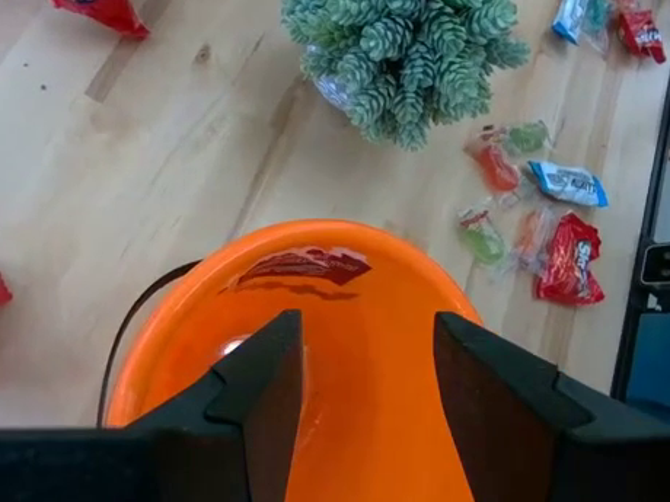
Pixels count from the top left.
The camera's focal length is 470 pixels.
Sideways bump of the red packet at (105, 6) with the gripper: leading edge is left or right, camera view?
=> left
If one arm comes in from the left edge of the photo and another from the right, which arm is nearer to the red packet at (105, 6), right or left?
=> left
